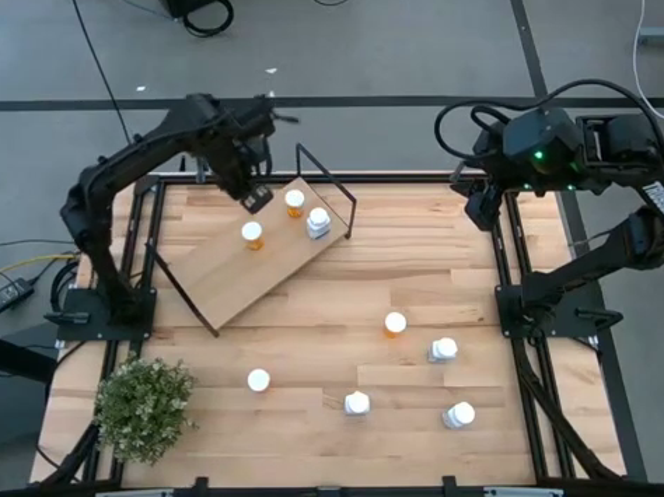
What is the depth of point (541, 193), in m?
0.613
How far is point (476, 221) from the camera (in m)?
0.632
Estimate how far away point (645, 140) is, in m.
0.496
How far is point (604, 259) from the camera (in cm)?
75.0
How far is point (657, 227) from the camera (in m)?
0.680
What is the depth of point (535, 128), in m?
0.518
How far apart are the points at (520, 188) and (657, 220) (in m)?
0.254
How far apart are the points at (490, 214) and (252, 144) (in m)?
0.441
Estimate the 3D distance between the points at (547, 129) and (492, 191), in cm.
14.9
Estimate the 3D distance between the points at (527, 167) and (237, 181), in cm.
48.6
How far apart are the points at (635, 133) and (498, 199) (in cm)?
18.9
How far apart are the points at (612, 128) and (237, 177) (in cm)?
57.4
